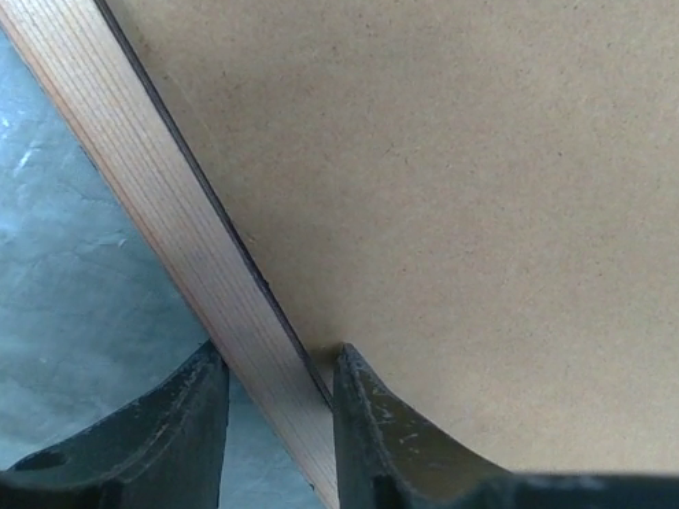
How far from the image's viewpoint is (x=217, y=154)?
13.2 centimetres

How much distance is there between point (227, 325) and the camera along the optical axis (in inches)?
5.67

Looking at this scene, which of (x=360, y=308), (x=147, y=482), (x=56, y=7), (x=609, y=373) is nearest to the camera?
(x=147, y=482)

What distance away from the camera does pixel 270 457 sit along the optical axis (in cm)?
17.1

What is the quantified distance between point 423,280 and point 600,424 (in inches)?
3.83

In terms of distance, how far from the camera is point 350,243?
0.150 metres

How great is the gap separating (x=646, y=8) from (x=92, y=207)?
0.442ft

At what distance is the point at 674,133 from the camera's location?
0.161 metres

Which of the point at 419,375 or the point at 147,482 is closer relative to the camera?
the point at 147,482

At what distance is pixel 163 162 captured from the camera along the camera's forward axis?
0.124m

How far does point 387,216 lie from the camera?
0.150 m

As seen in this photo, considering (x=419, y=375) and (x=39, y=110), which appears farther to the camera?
(x=419, y=375)

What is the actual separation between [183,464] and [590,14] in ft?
0.425

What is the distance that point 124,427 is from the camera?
0.085 metres

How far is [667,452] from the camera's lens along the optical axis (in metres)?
0.226

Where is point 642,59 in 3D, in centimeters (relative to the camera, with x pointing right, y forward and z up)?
(7.3, 14.9, 4.7)

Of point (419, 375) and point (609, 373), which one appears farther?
point (609, 373)

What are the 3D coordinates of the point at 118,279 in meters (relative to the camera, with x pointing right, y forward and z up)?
(-0.052, 0.135, -0.006)

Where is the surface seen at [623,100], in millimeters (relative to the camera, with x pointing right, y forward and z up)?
(70, 152, 38)

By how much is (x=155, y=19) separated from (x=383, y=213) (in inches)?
2.66

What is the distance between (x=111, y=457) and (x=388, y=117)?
0.096 metres

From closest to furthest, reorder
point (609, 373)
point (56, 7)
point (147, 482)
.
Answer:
point (147, 482) < point (56, 7) < point (609, 373)

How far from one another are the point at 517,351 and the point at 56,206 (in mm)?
134
